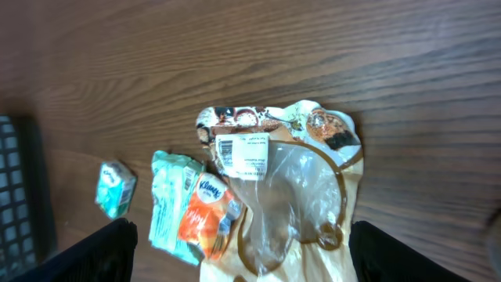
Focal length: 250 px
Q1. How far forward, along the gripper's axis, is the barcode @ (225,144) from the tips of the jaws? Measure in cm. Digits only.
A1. 13.1

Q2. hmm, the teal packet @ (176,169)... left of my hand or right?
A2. left

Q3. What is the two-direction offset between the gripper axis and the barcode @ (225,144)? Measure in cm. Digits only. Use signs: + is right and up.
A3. [-2.1, -2.6]

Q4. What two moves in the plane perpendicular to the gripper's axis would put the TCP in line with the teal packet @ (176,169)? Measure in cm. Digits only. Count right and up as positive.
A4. [-8.3, -8.1]

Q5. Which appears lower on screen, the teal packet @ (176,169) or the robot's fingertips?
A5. the robot's fingertips

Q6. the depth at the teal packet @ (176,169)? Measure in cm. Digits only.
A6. 29.1

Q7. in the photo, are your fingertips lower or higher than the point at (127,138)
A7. lower

